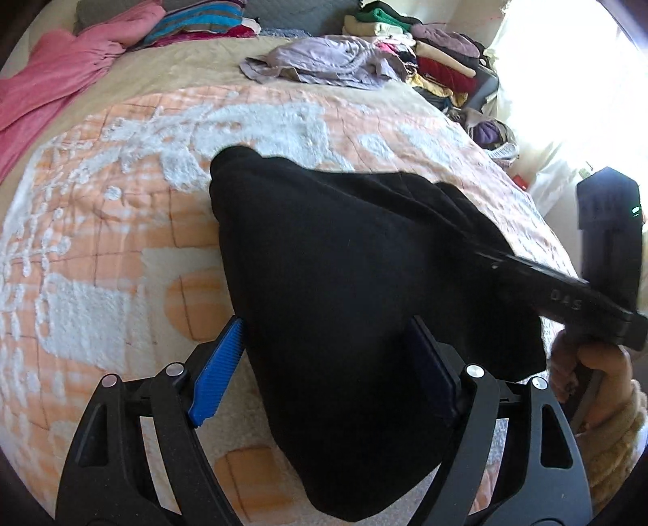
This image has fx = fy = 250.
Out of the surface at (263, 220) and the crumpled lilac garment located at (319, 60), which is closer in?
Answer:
the surface at (263, 220)
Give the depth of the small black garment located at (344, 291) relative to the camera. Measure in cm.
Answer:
~12.1 centimeters
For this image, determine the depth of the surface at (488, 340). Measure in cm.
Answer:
~12.9 centimeters
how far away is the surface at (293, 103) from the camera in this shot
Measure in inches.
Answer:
~14.6 inches
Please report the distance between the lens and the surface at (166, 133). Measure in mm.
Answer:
~254 millimeters
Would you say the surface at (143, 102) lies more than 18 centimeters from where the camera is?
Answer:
yes
